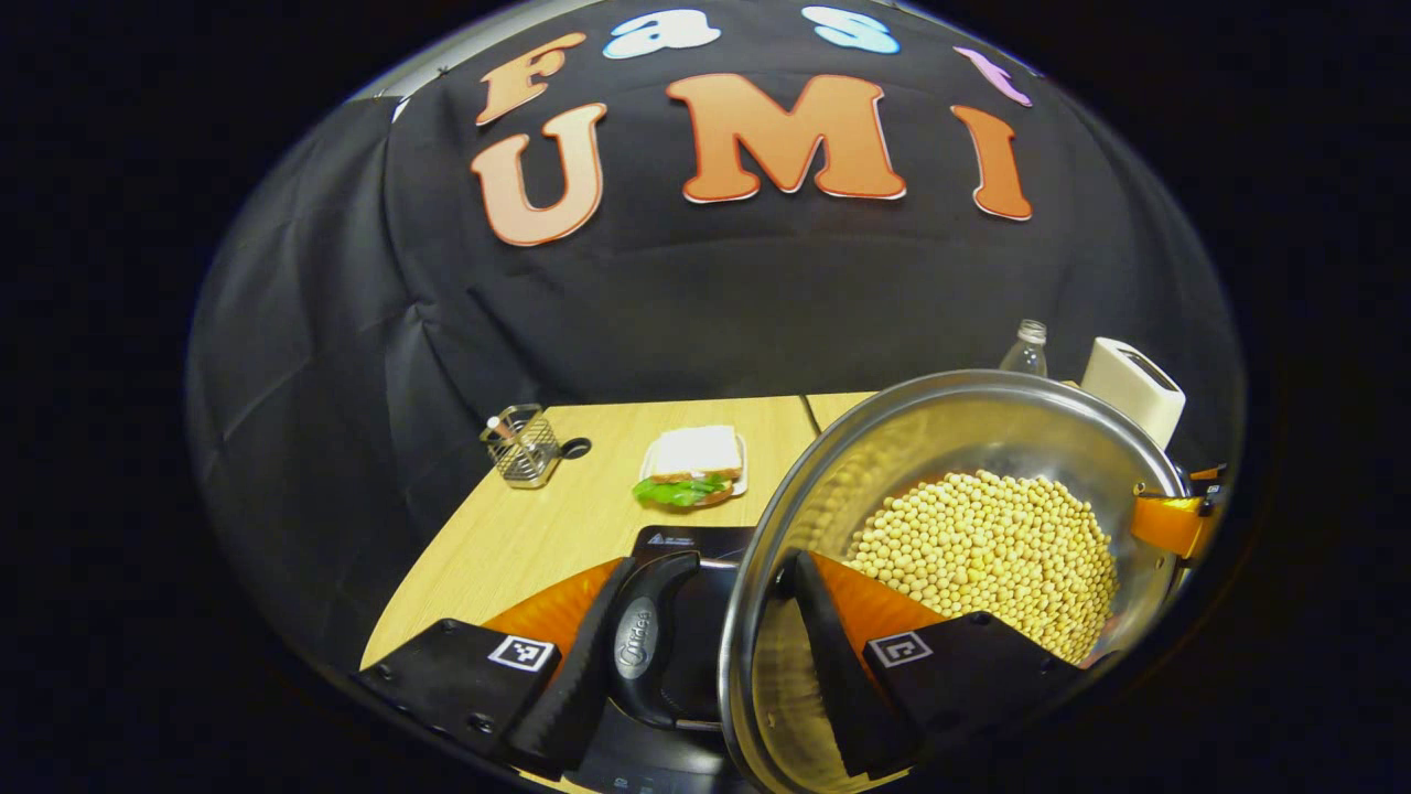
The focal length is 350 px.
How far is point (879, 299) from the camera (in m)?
0.47
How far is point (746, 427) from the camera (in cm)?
52.5
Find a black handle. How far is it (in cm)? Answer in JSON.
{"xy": [648, 591], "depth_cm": 10.9}
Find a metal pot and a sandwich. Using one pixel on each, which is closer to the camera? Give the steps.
Metal pot: at (879, 444), depth ≈ 16.5 cm
Sandwich: at (692, 467), depth ≈ 39.1 cm
Depths: 16.5 < 39.1
Closer: metal pot
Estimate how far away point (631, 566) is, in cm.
12.4
